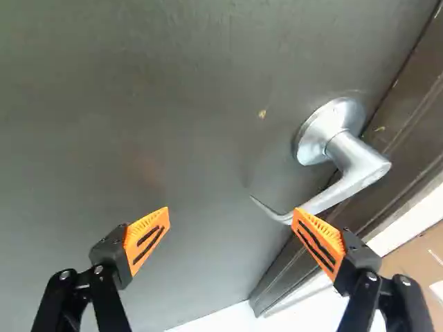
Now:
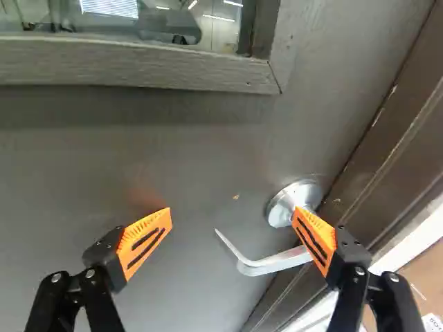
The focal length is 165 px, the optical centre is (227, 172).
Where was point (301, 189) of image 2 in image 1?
[339, 108]
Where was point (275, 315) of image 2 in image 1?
[293, 274]
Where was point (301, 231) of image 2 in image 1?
on the gripper
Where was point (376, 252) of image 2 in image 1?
[429, 183]
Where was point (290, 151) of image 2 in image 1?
[332, 45]
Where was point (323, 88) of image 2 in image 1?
out of view
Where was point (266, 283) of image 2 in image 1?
[285, 242]
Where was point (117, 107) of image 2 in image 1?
out of view
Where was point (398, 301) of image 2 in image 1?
on the gripper
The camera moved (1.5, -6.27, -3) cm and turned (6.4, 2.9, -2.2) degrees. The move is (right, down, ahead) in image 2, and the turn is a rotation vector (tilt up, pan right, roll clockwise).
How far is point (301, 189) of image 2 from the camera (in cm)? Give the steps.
Same point in image 1: (339, 108)
Lens distortion: small
Without the rotation = (339, 108) rotated by (-6.4, -2.9, 2.2) degrees = (326, 134)
Shift in y = 134 - 189 = -55 px
Pixels from centre = 134 - 172 = -38 px
Depth = (focal length * move down - pixels from centre * move ahead) / shift = (165 * (-6.27) - (-38) * (-3)) / (-55) = (-1034.55 - 114) / (-55) = -1148.55 / (-55) = 20.9 cm
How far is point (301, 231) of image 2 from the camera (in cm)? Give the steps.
Same point in image 1: it moves with the camera, so can't triangulate
Depth ~ 16.3 cm
